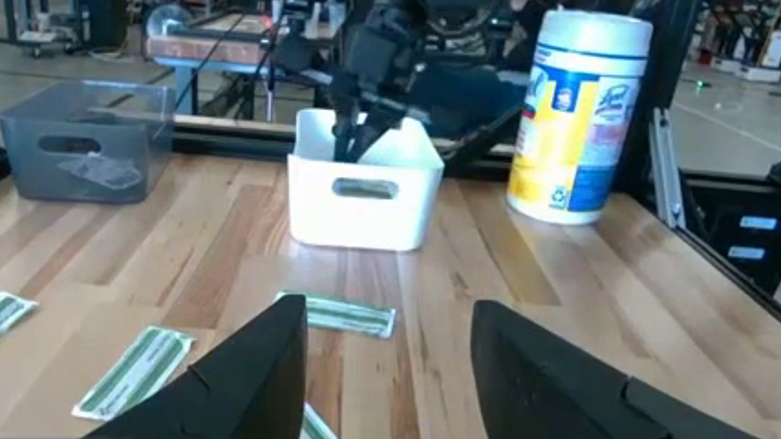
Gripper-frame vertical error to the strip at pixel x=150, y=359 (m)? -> down: 0.150 metres
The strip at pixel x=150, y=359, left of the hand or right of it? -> left
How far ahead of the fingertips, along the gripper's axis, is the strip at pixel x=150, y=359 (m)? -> 0.225 metres
